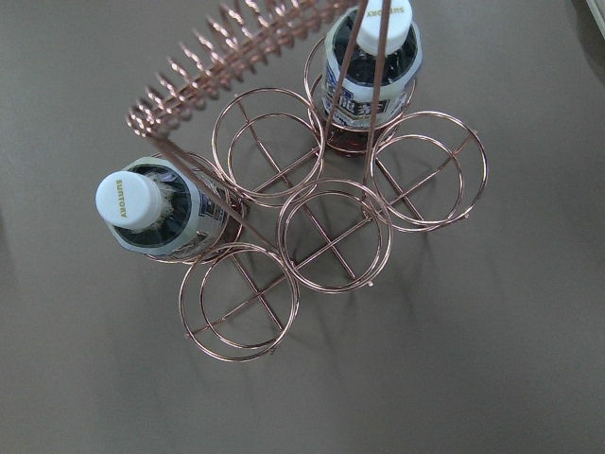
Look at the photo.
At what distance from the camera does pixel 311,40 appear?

I'd estimate 46.6 centimetres.

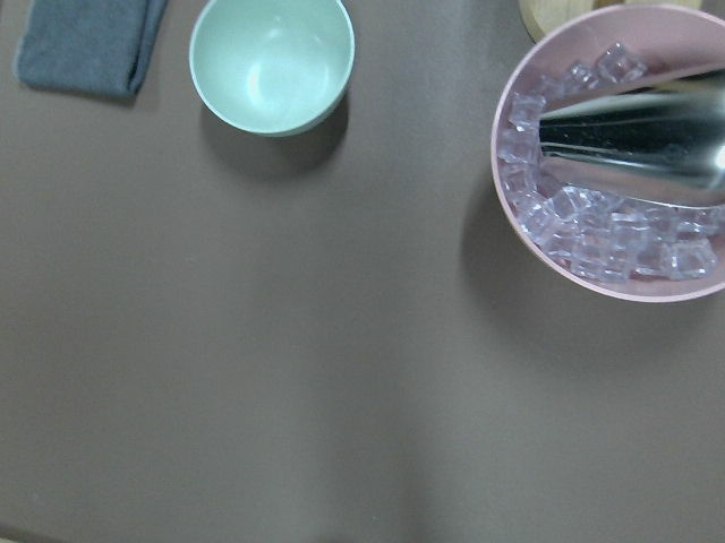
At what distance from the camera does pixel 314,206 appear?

I'd estimate 45.9 centimetres.

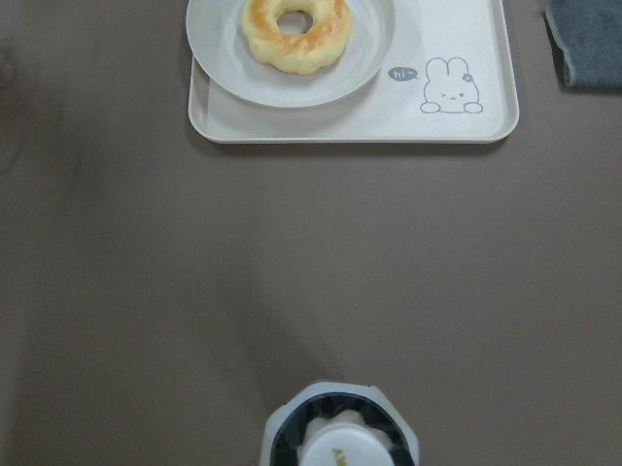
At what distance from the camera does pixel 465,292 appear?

I'd estimate 38.3 centimetres.

